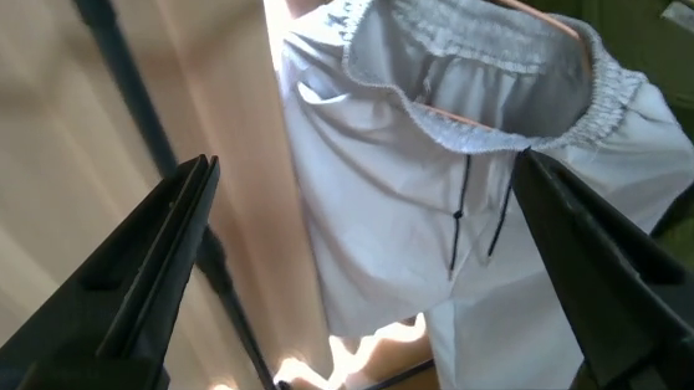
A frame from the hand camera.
(1) Report the depth difference of the spot at pixel (494, 340) with respect to the spot at pixel (129, 152). No need to be exact. Spell it out.
Solution: nine centimetres
(2) Is it the case that the spot at pixel (619, 317) lies farther from the camera than the spot at pixel (239, 380)?
Solution: no
(3) Estimate the distance between the camera and the spot at pixel (41, 117). No need to be exact. Spell it out.
Solution: forty-eight centimetres
